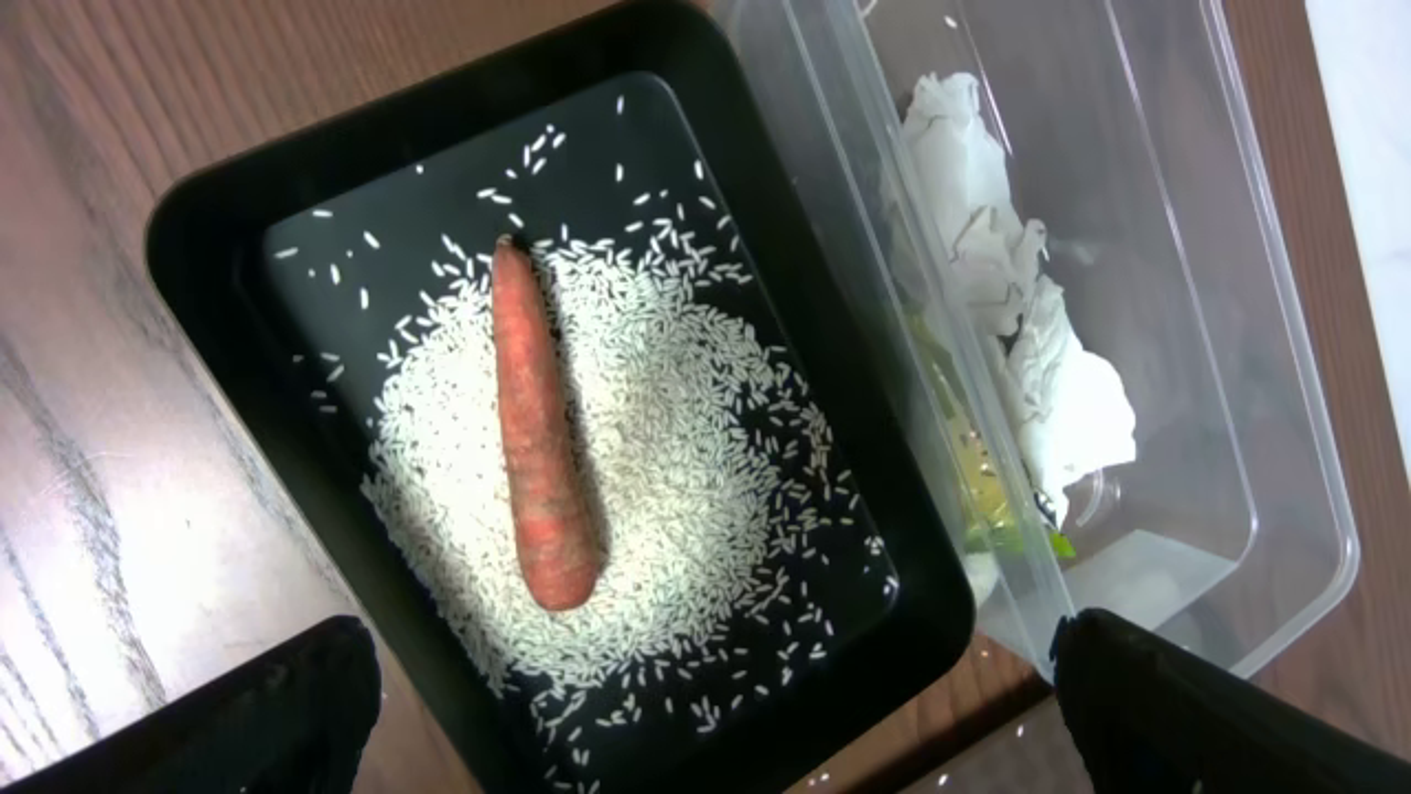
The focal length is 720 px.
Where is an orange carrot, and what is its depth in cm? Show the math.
Position in the image: (556, 548)
Edges: (493, 259), (569, 608)
Size in the image = √((569 - 493)² + (608 - 259)²) = 357 px
Physical size ≈ 12.6 cm
Depth = focal length · physical size / size in the image = 720 · 12.6 / 357 = 25.4 cm
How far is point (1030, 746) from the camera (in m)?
0.35
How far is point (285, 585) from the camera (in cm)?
24.6
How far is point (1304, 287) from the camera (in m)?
0.39
